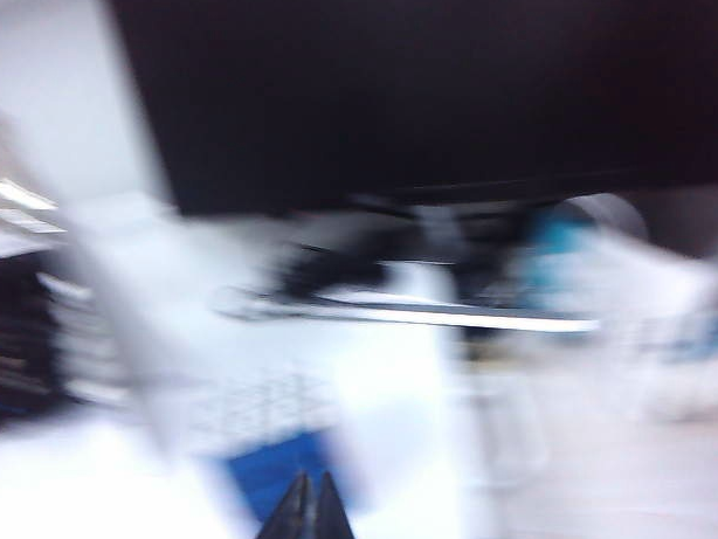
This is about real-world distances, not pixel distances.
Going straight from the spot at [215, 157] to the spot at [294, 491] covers 500 mm.
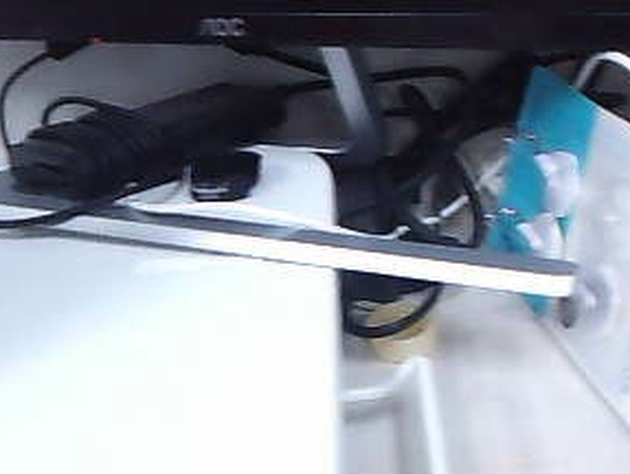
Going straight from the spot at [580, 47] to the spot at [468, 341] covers 141 mm.
